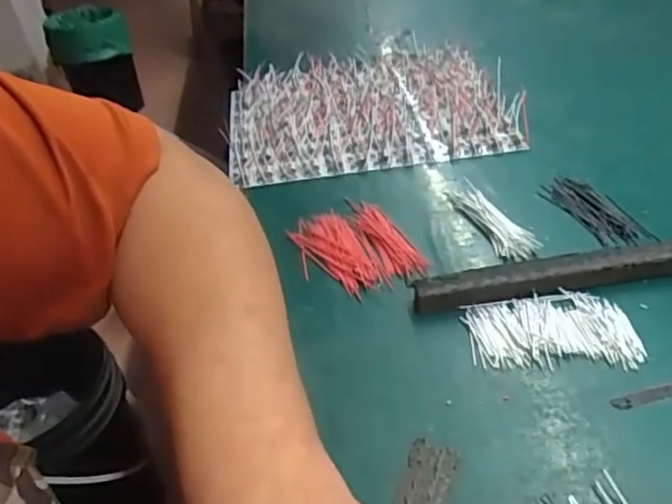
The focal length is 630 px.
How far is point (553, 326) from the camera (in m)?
0.411
